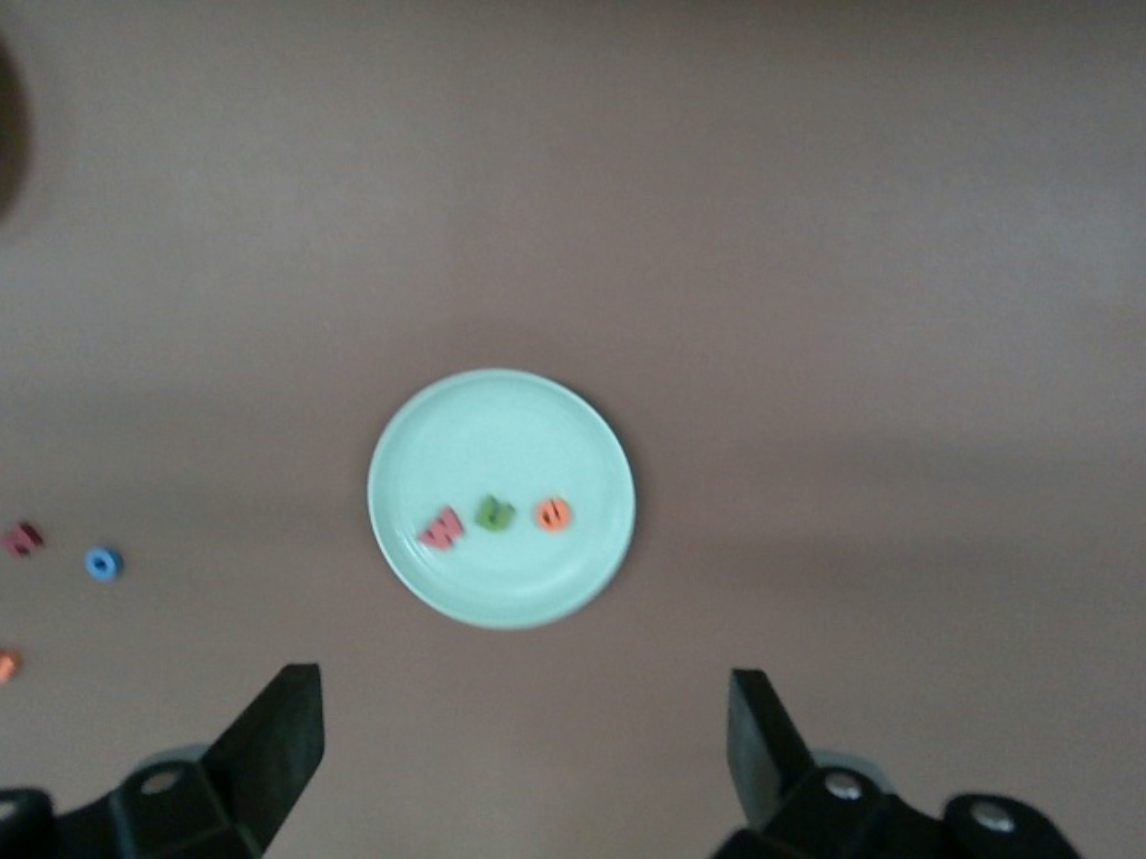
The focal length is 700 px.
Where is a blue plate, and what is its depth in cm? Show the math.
Pixel: (511, 437)
Endpoints: (406, 404), (595, 592)
Size in the image = √((595 - 406)² + (592 - 404)²) = 267 px
True size ≈ 20.1 cm
Depth = focal length × true size / size in the image = 700 × 20.1 / 267 = 52.7 cm
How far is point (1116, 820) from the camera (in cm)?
56.2
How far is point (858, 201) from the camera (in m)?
0.49
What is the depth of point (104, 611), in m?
0.58
